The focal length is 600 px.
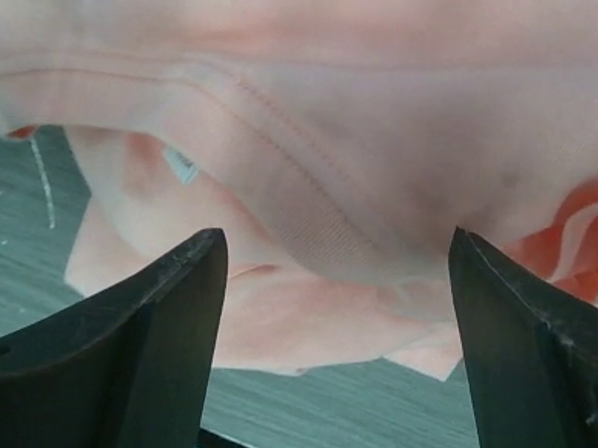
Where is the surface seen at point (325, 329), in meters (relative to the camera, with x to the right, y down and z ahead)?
(0.010, 0.038, 0.224)

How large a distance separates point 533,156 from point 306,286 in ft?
0.364

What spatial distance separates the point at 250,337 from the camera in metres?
0.235

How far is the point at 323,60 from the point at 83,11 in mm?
88

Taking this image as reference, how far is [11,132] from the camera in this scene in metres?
0.228

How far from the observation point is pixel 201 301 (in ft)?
0.432

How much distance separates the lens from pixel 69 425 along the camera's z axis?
0.072m

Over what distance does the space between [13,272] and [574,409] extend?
27.3 centimetres

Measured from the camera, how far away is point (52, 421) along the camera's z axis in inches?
2.69

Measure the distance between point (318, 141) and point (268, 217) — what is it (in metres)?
0.025

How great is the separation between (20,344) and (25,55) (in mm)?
159

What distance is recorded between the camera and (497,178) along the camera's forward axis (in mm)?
140

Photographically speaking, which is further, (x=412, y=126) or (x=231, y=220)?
(x=231, y=220)

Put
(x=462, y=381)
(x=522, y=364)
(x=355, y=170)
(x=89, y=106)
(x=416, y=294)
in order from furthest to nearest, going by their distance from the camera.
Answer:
(x=462, y=381), (x=89, y=106), (x=416, y=294), (x=355, y=170), (x=522, y=364)

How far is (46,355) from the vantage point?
78mm

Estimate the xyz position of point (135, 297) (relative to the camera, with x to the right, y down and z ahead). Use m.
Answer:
(-0.027, 0.012, 0.103)

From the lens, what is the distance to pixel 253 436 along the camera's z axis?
0.281 m

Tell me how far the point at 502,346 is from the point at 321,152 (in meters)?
0.071

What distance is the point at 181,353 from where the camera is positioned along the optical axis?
117 mm

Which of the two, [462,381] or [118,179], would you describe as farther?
[462,381]

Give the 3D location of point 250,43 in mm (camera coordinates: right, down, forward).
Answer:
(-15, -54, 178)

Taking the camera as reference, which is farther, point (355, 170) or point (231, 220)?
point (231, 220)

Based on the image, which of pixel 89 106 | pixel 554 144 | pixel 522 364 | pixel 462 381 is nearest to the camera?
pixel 522 364
